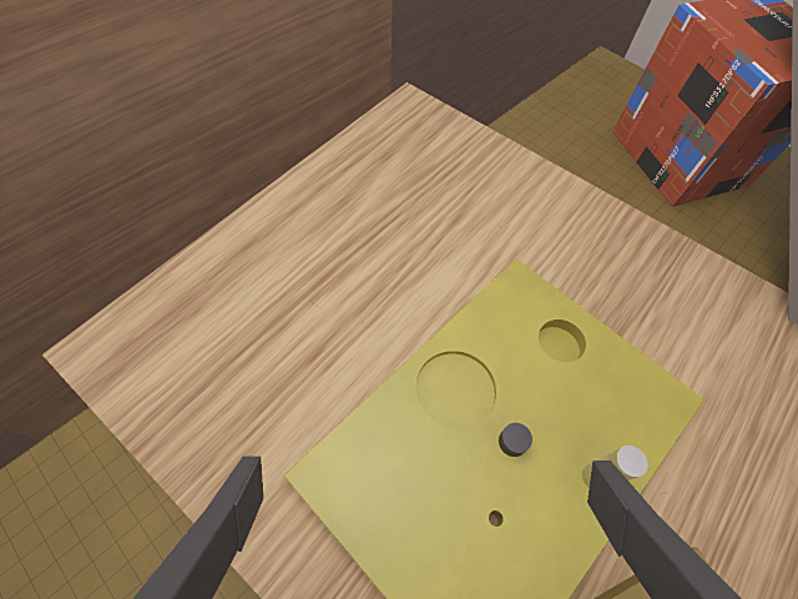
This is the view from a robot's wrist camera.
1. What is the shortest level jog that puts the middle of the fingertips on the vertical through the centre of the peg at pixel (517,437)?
About 6.9 centimetres.
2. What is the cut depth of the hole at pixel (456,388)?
About 0.5 centimetres.
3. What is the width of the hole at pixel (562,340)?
About 3.0 centimetres.
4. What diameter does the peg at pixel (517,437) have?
About 1.6 centimetres.
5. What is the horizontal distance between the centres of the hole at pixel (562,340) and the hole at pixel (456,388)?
About 7.7 centimetres.
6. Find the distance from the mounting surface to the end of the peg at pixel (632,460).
About 4.5 centimetres.
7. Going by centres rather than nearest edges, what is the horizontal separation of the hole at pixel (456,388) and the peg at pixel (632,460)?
About 8.9 centimetres.
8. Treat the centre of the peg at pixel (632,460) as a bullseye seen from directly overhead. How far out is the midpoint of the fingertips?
About 10.3 centimetres.
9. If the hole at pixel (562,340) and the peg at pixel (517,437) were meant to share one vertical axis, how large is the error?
About 7.5 centimetres.
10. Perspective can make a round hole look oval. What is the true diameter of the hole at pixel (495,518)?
About 0.8 centimetres.
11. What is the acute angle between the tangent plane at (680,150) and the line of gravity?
About 0 degrees.
